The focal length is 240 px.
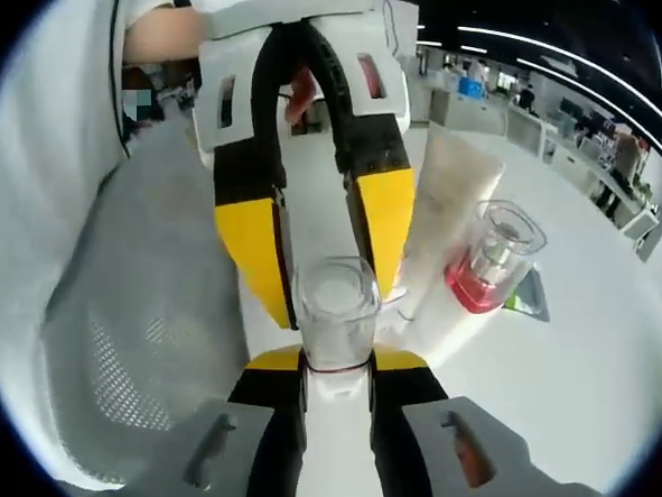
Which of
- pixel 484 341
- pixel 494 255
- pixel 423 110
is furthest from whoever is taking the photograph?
pixel 423 110

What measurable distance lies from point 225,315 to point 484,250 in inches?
9.99

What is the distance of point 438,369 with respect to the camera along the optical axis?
192 mm

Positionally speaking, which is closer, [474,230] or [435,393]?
[435,393]

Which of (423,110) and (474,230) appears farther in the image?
(423,110)

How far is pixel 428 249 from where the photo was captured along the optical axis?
145 millimetres

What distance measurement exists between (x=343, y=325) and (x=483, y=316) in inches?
3.61

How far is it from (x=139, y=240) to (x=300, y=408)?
423 millimetres

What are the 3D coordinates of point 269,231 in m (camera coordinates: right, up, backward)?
(-0.020, 0.005, -0.075)

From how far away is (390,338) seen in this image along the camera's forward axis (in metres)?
0.216

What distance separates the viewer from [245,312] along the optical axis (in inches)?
9.46

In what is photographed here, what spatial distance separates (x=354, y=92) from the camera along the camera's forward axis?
0.247ft

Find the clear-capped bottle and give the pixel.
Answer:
(335, 311)

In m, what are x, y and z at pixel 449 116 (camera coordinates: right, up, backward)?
(1.511, 1.692, -2.418)

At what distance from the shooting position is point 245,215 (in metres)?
0.073

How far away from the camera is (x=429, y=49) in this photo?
131.80 inches

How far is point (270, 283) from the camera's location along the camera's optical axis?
7.9 cm

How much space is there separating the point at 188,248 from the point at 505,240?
370mm
